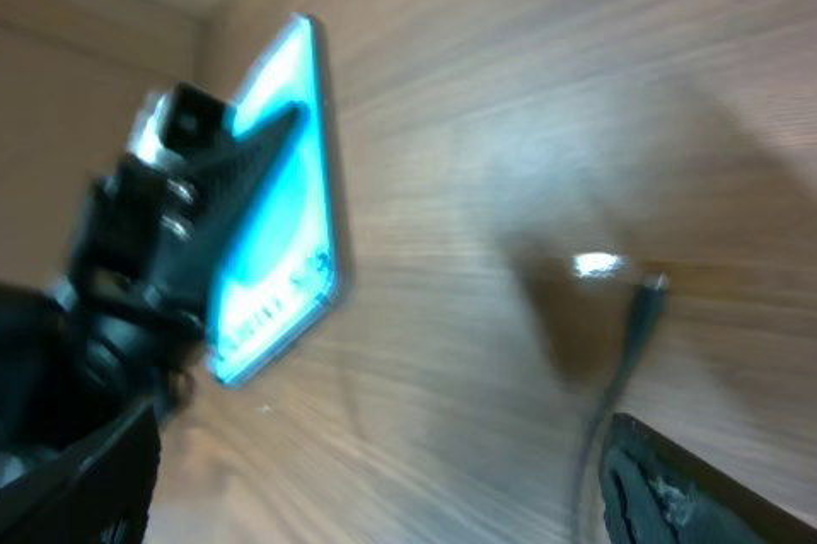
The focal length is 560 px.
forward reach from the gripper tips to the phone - 71 millimetres
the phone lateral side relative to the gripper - left
